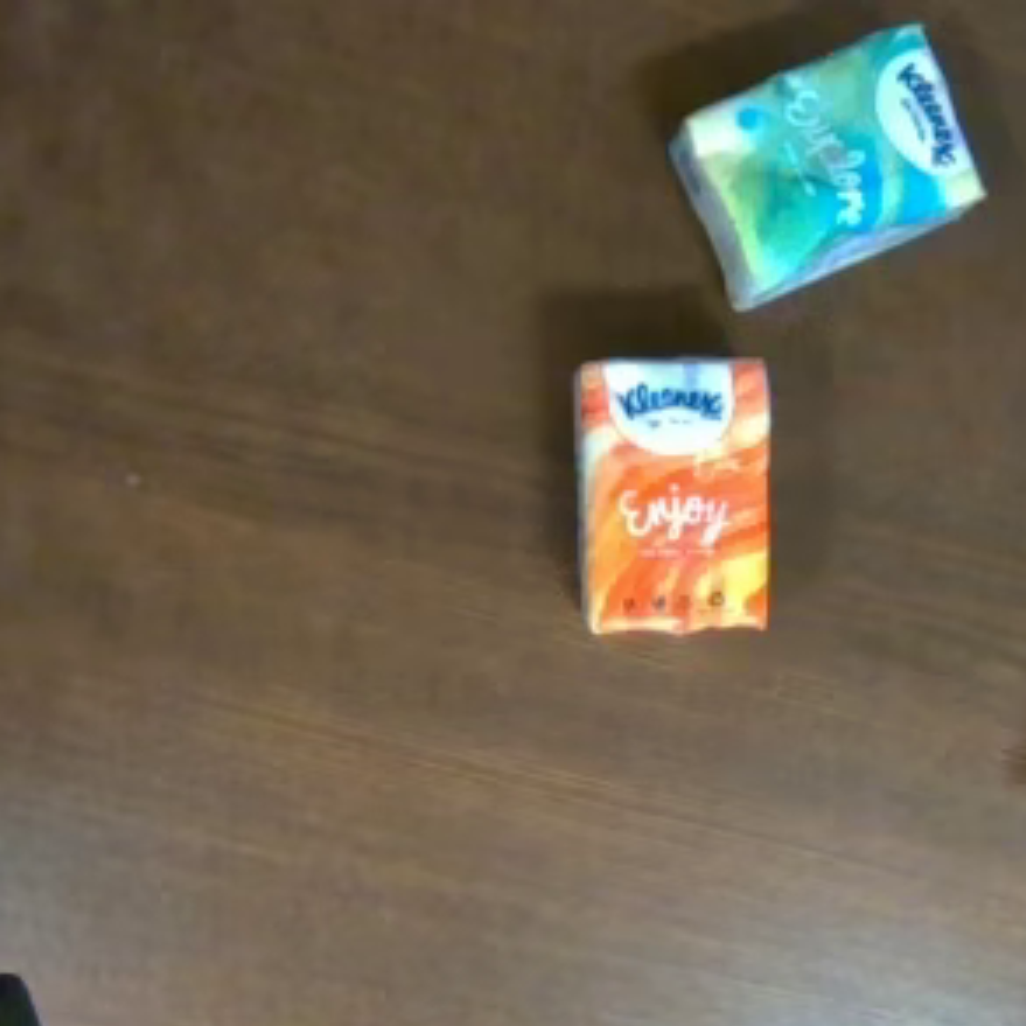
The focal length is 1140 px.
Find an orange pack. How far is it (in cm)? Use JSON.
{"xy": [674, 414], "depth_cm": 30.8}
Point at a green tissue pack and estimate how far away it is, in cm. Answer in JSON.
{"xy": [824, 162], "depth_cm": 30.7}
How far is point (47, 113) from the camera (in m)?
0.31
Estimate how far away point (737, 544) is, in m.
0.31
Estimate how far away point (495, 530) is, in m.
0.34
